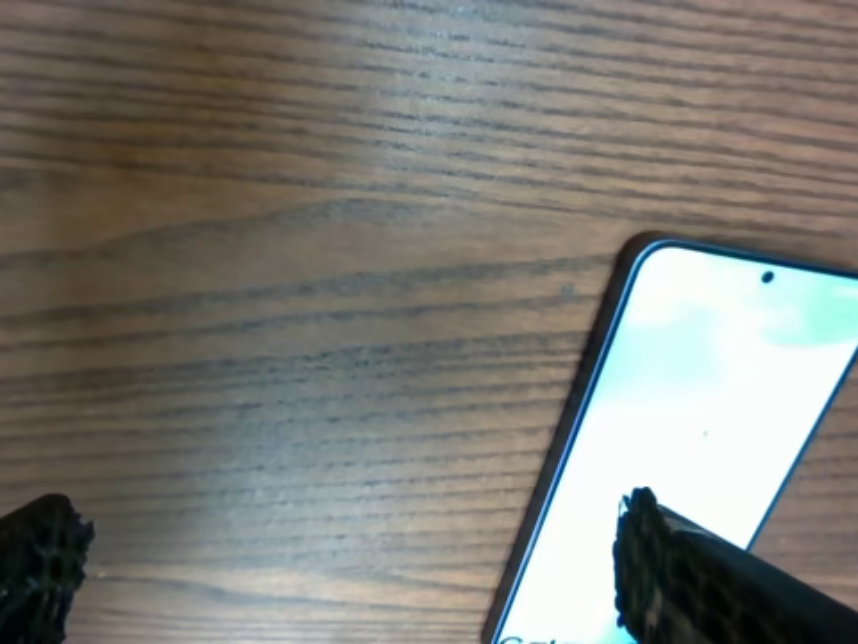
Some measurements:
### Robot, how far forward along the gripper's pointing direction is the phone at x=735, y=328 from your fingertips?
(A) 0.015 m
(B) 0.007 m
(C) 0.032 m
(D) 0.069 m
D

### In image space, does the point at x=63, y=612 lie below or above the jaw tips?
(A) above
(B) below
B

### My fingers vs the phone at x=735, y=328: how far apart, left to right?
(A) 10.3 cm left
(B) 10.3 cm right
B

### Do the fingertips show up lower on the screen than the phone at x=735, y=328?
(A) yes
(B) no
A

